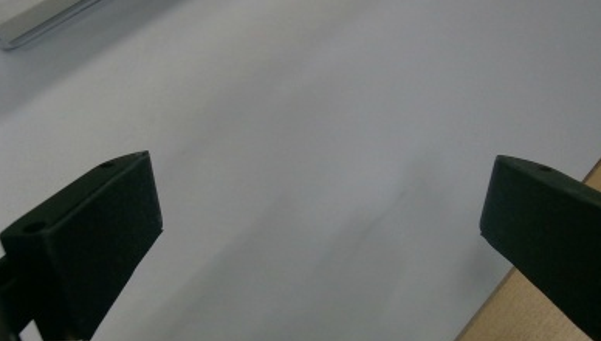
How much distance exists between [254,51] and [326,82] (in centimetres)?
4.2

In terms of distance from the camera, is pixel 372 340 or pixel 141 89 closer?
pixel 372 340

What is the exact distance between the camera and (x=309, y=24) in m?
0.180

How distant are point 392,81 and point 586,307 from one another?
11.7 cm

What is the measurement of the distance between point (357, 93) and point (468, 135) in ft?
0.170

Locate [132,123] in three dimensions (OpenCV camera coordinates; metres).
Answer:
(-0.080, -0.022, 0.158)

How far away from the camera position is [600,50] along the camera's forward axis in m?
0.160

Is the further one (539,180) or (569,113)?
(569,113)

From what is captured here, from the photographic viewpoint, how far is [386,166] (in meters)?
0.140

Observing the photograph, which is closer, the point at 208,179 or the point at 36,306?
the point at 36,306

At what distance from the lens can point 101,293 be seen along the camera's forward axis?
2.69 inches

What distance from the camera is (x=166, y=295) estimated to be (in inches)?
4.80

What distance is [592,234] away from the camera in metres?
0.064

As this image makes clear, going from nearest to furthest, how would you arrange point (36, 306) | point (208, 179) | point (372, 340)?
point (36, 306)
point (372, 340)
point (208, 179)

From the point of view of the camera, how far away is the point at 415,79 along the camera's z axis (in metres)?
0.159

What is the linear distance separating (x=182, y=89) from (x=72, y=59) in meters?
0.069

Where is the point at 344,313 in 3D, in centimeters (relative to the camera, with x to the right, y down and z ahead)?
(1.5, 4.9, 11.5)

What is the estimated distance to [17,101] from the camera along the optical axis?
16.9 centimetres

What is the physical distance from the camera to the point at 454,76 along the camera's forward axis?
6.23 inches

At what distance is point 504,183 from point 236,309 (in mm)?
93

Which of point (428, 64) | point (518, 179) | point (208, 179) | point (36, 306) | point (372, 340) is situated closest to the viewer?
point (36, 306)

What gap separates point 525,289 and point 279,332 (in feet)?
0.284

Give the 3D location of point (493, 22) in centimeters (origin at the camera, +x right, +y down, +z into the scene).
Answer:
(9.8, -7.6, 17.2)
